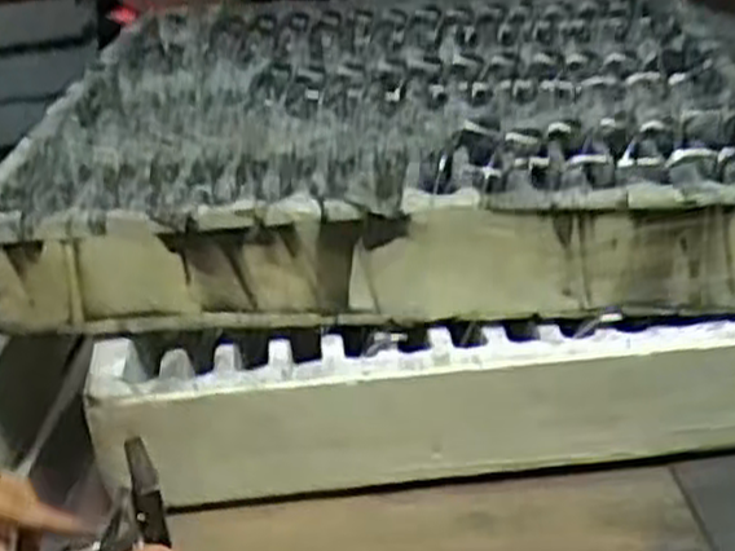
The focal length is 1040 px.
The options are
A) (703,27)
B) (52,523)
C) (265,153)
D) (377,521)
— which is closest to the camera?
(52,523)

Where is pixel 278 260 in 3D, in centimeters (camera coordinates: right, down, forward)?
(-5.4, -0.9, 63.2)

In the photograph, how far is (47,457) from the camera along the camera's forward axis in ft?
2.617

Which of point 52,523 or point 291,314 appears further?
point 291,314

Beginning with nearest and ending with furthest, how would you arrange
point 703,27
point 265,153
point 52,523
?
point 52,523 → point 265,153 → point 703,27

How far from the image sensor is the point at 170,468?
64.2 cm

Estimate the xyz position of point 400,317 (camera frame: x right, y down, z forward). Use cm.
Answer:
(2.1, 2.7, 65.5)

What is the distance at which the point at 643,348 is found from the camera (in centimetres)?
63.9

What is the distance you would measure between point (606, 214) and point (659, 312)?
76 mm

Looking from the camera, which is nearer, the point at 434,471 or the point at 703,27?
the point at 434,471

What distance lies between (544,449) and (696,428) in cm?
9.7

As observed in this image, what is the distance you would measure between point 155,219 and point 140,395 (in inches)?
4.21

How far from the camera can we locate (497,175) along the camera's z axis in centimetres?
68.5

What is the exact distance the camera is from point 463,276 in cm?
63.4

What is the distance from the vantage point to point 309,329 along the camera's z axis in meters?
0.663

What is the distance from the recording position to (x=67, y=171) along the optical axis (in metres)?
0.779

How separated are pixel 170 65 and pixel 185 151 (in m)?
0.191

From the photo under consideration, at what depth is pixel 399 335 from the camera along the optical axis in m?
0.651

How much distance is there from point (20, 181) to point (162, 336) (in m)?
0.147

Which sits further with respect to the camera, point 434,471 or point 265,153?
point 265,153

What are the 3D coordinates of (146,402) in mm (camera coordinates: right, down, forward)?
(-131, 76, 614)

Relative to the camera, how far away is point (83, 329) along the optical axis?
0.673m

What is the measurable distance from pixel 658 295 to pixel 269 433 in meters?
0.253
